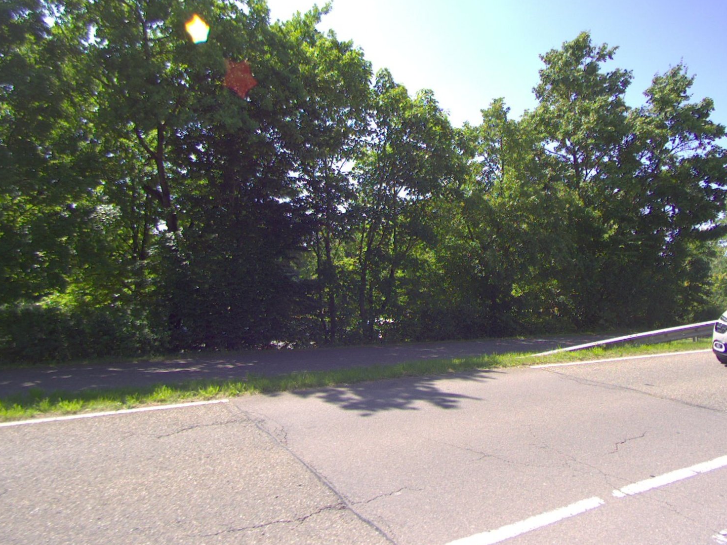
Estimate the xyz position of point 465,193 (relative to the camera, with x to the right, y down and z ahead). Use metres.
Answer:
(3.22, -2.40, 15.50)

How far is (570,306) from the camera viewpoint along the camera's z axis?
18841mm

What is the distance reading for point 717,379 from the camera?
7240 millimetres

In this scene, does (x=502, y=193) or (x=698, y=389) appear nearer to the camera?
(x=698, y=389)

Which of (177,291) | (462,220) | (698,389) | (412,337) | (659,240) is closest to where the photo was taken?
(698,389)

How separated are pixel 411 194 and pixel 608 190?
10085mm

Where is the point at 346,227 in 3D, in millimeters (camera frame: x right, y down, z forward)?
(-428, -1067, 12131)

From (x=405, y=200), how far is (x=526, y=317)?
6.99 metres

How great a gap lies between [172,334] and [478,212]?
10.0 metres

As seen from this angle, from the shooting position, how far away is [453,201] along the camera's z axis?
56.7ft

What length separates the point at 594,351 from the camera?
9390 mm

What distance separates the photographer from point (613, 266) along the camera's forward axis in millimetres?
19144

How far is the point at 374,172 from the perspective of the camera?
14.2m

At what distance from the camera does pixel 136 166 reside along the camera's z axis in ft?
41.2

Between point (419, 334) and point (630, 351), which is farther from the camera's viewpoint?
point (419, 334)

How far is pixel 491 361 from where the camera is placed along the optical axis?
8.14 m

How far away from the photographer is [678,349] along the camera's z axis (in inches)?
396

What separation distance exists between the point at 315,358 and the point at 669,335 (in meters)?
8.95

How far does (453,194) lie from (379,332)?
181 inches

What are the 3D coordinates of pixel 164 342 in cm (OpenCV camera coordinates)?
(-475, 162, 1144)

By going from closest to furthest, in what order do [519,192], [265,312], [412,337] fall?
[265,312] < [412,337] < [519,192]

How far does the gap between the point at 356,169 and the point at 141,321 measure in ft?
25.6

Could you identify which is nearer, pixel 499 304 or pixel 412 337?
pixel 412 337
